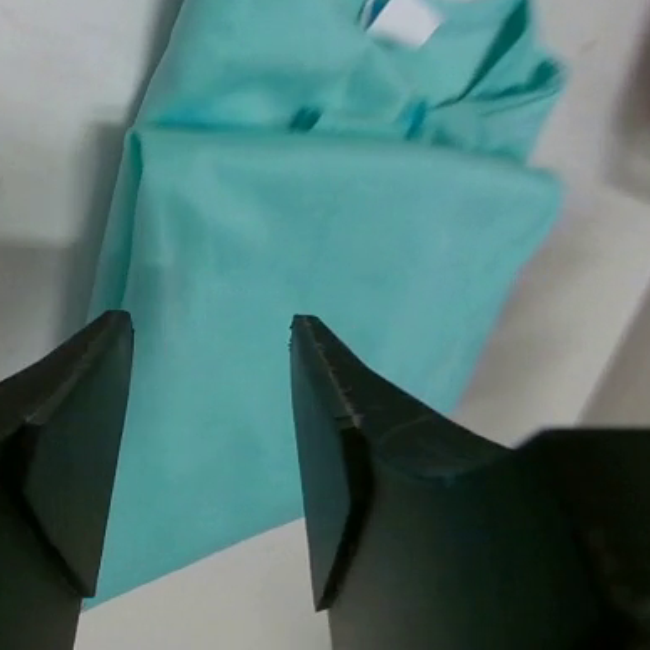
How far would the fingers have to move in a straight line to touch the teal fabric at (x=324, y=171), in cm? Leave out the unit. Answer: 9.3
